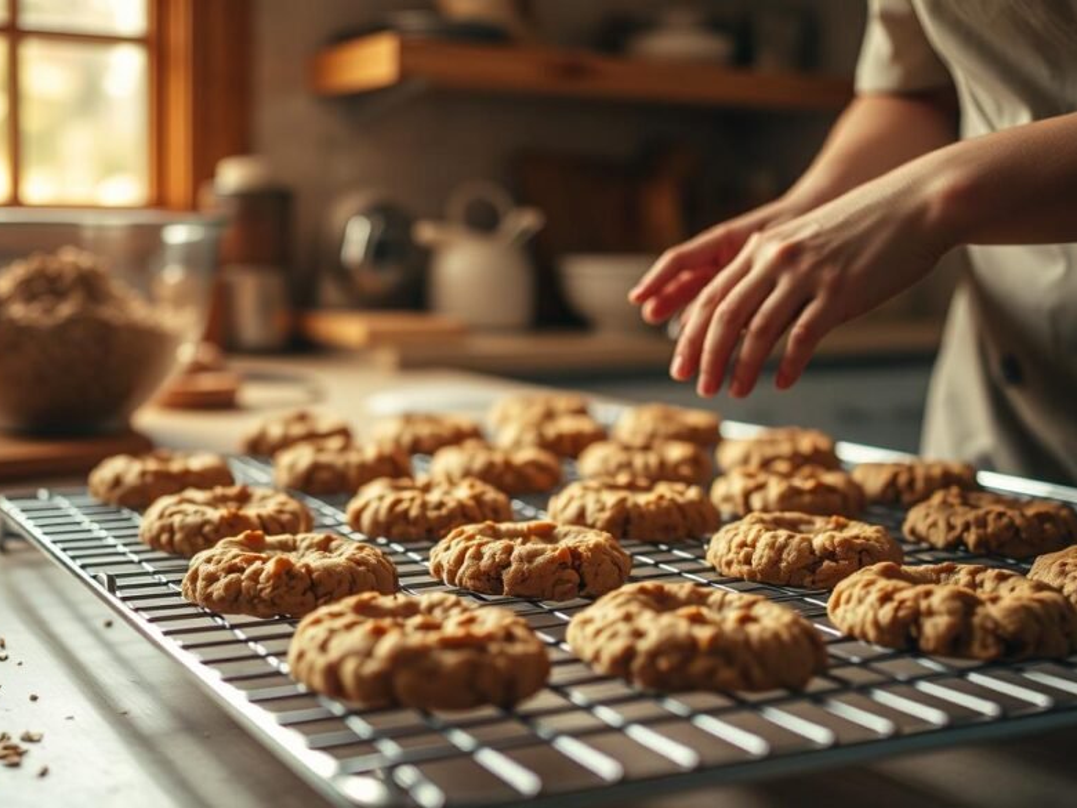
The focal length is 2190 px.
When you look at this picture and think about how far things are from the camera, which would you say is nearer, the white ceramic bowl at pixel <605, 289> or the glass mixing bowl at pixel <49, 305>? glass mixing bowl
